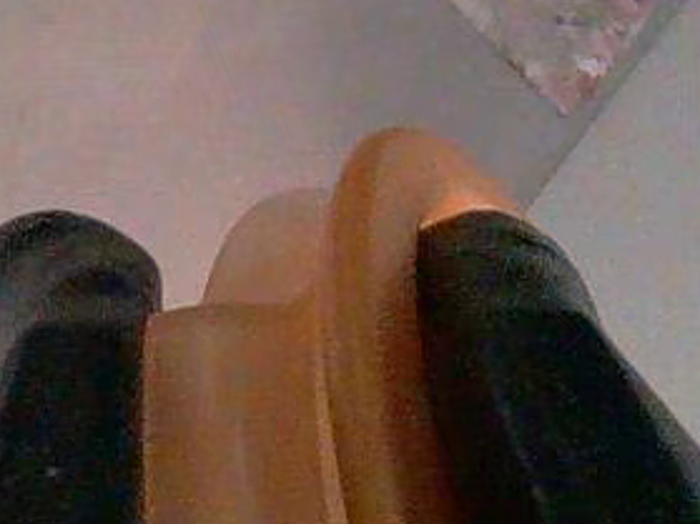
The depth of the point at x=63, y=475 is 2.6 inches.
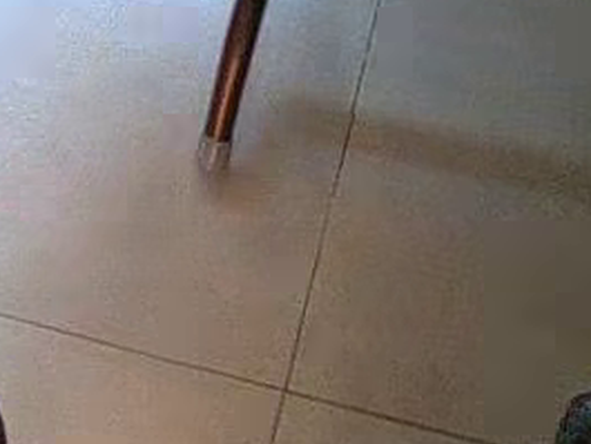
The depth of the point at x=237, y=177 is 26.7 inches.
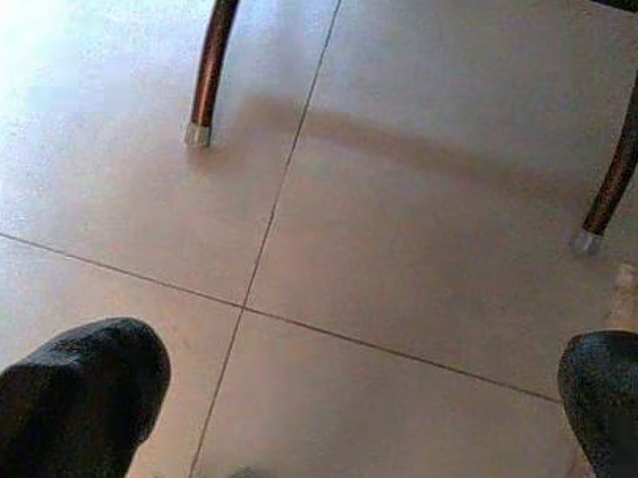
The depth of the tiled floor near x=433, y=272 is 25.5 inches.
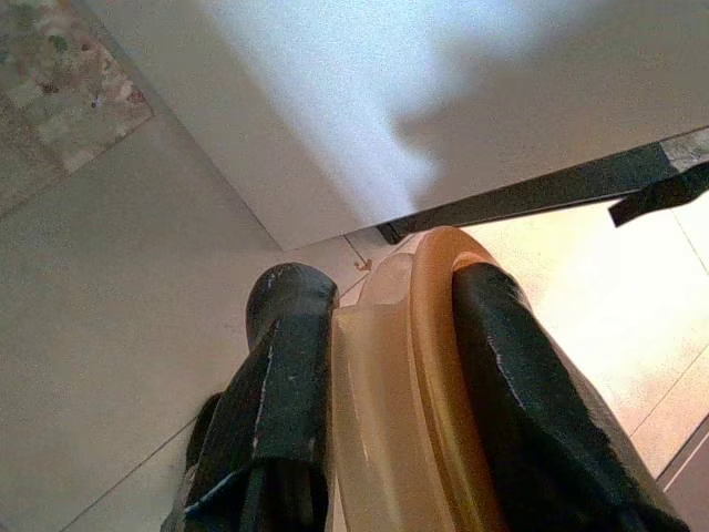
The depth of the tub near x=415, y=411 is 2.6 inches.
